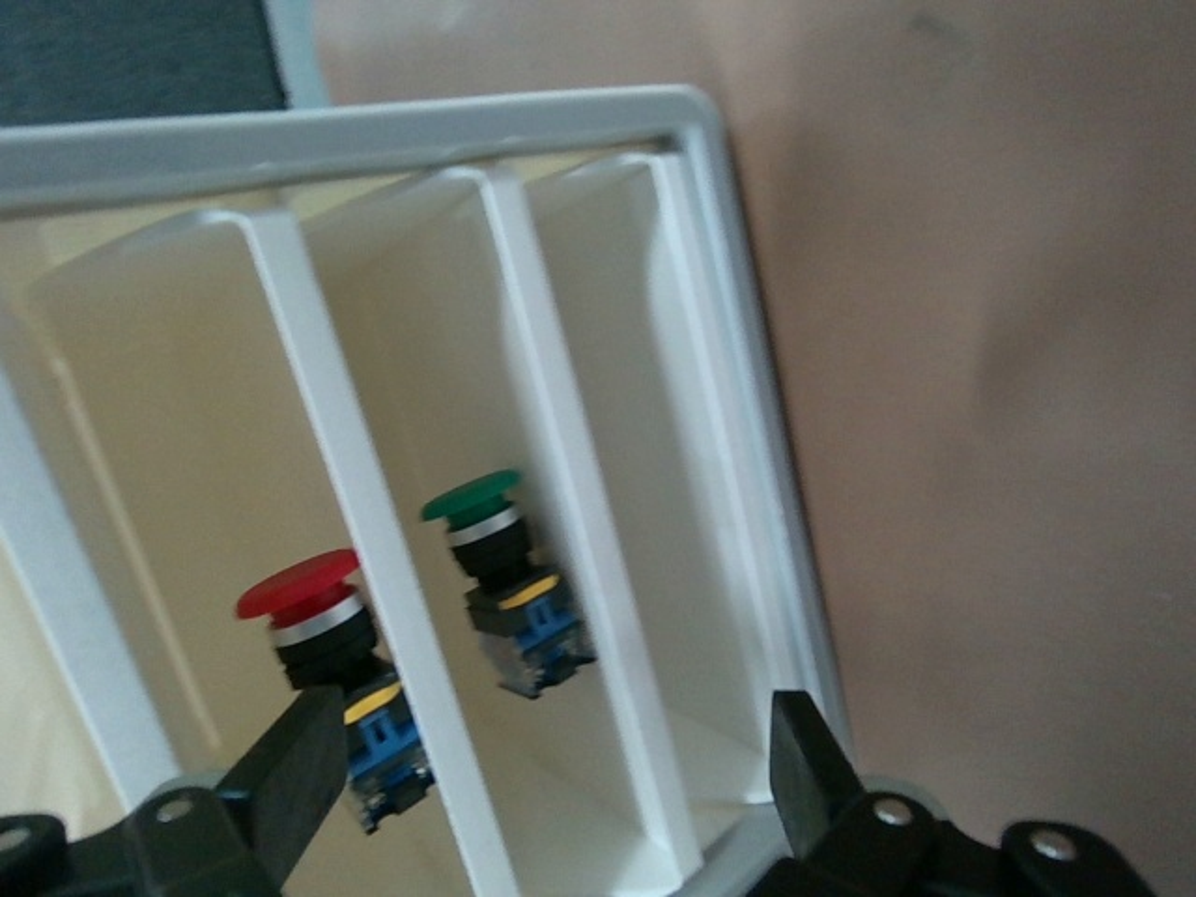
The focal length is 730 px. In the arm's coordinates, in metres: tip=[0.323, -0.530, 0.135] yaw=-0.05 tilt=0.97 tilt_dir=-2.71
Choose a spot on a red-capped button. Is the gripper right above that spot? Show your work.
Red-capped button: pixel (307, 606)
Spot straight below the gripper: (911, 515)
Gap right in the image ≈ -0.092 m
Gap up in the image ≈ -0.008 m
Image right, in the arm's axes = (cos(yaw), sin(yaw)) = (cos(-0.05), sin(-0.05)) = (0.999, -0.050)
Image up, in the arm's axes = (-sin(yaw), cos(yaw)) = (0.050, 0.999)
Move = gap right * image right + gap up * image up = -0.092 * (0.999, -0.050) + (-0.008) * (0.050, 0.999) = (-0.092, -0.003) m
New position = tip + move = (0.323, -0.530) + (-0.092, -0.003) = (0.231, -0.533) m
Distance to move = sqrt((-0.092)^2 + (-0.003)^2) = 0.092 m
Lined up (within 0.02 m)? 0.092 >= 0.02, so no
